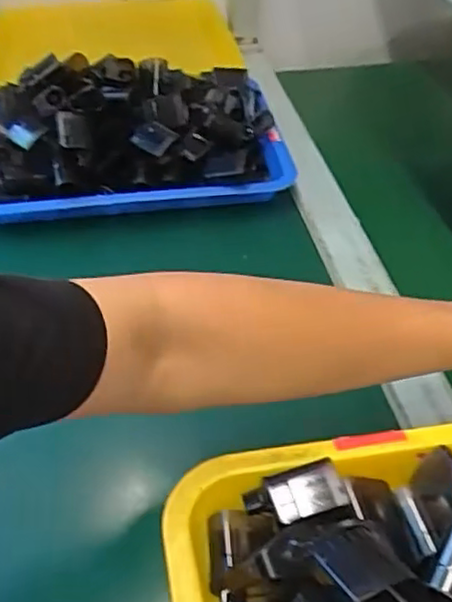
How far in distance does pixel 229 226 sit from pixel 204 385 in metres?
0.353

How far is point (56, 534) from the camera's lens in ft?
1.575

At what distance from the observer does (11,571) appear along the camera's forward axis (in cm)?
46.8

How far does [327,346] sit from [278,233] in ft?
1.058

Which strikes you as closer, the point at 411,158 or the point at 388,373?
the point at 388,373

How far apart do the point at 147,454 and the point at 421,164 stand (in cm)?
96.8

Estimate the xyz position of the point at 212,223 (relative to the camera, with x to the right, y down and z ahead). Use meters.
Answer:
(-0.014, -0.080, 0.710)

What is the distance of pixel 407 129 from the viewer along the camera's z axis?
1215 millimetres

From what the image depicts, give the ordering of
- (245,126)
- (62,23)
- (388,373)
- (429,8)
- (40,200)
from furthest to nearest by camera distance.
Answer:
(429,8), (62,23), (245,126), (40,200), (388,373)

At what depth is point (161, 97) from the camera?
71.6 cm

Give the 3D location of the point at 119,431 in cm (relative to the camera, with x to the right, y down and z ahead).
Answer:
(-7.7, 9.4, 48.9)

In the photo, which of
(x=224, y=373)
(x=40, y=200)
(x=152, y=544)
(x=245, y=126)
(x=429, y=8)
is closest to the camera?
(x=224, y=373)

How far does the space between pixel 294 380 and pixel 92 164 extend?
1.217 ft

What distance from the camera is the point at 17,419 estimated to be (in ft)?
1.047

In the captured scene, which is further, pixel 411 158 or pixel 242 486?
pixel 411 158

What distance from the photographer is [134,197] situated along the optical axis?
66.8 centimetres

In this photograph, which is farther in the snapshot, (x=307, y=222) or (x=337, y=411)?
(x=307, y=222)

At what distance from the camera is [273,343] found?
1.290ft

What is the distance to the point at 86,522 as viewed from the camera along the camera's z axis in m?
0.485

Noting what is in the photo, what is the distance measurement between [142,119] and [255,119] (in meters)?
0.129

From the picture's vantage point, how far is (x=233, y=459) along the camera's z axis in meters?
0.406

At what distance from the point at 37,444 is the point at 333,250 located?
356 millimetres

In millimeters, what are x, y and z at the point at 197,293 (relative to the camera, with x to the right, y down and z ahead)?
(-16, -4, 371)
